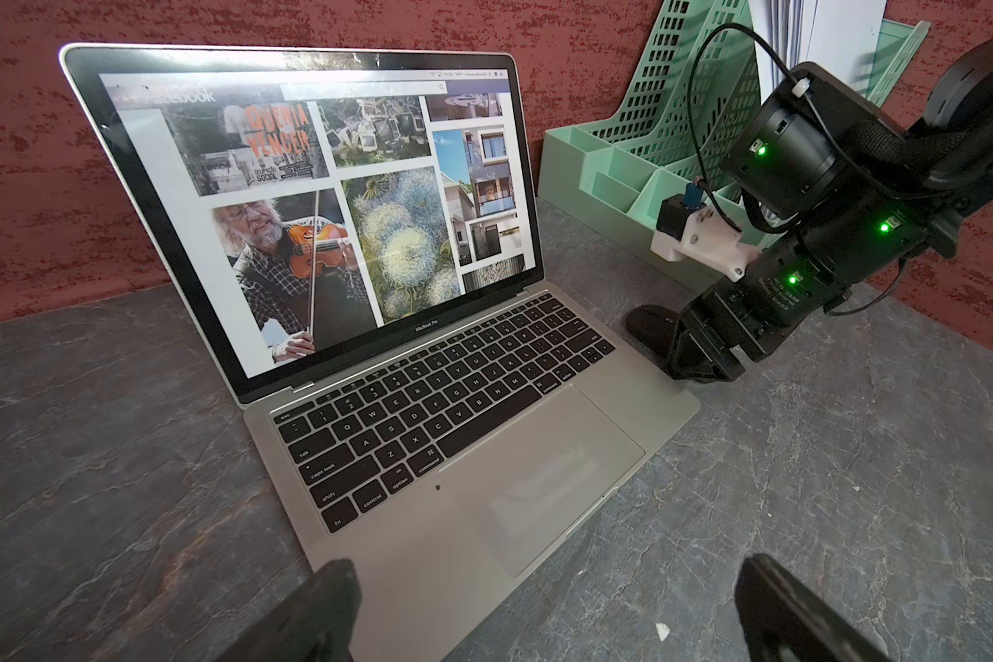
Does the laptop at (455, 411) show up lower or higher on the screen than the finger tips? higher
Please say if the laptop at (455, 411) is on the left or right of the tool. left
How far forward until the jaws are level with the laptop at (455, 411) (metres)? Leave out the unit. 0.201
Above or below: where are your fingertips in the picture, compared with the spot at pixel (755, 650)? above
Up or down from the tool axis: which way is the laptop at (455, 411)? down
